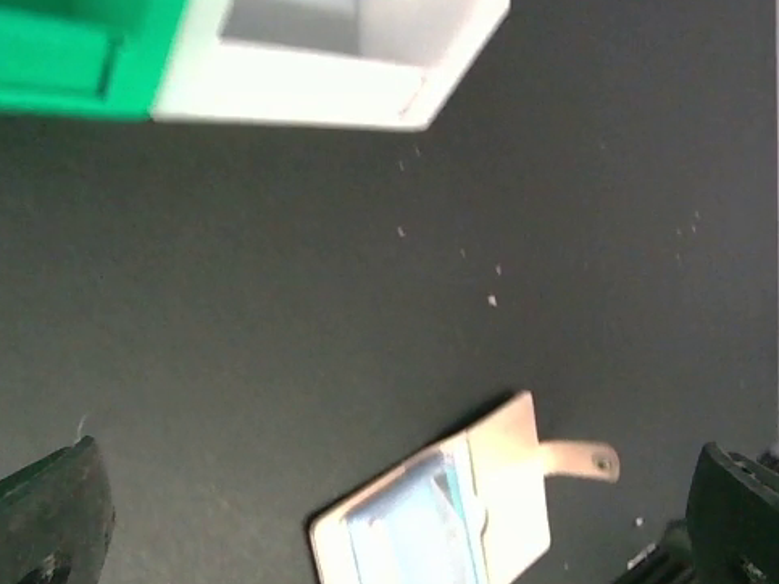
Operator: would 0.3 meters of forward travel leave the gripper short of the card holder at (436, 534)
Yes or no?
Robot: No.
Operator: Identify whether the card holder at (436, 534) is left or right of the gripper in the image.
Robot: With respect to the fingers, the card holder at (436, 534) is located on the right.
